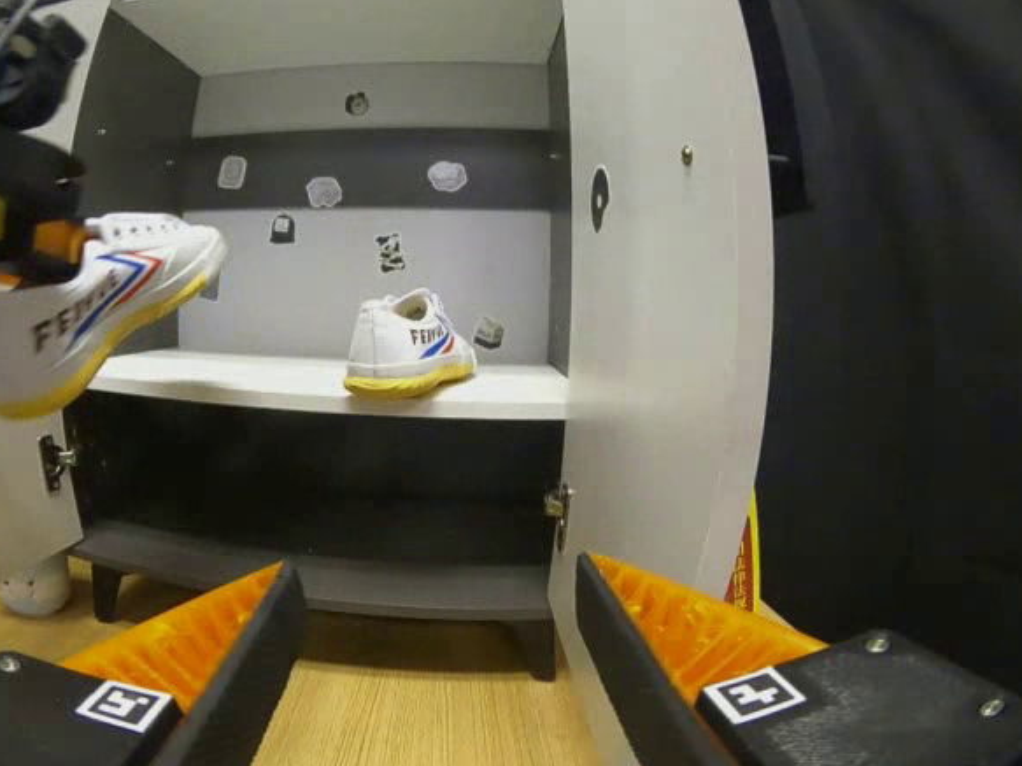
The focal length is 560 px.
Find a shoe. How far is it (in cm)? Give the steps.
Location: (409, 353)
Endpoints: (349, 358), (456, 333)
Span in pixels = √((456 − 349)² + (358 − 333)²) = 110 px
True span ≈ 8.5 cm
Depth = focal length × true span / span in pixels = 560 × 8.5 / 110 = 43.3 cm
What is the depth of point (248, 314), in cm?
70.6
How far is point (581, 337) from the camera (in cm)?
38.9
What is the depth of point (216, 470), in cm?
69.5
